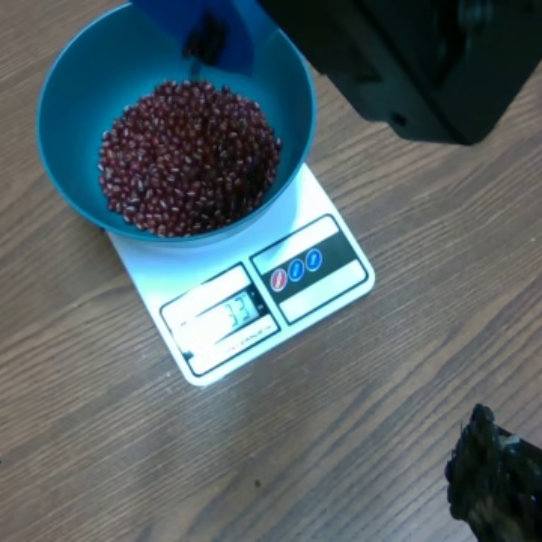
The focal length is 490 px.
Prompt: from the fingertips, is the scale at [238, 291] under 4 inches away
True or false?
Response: False.

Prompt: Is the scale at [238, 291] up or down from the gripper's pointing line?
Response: Down.

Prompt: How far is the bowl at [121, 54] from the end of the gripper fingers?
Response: 12.0 inches.

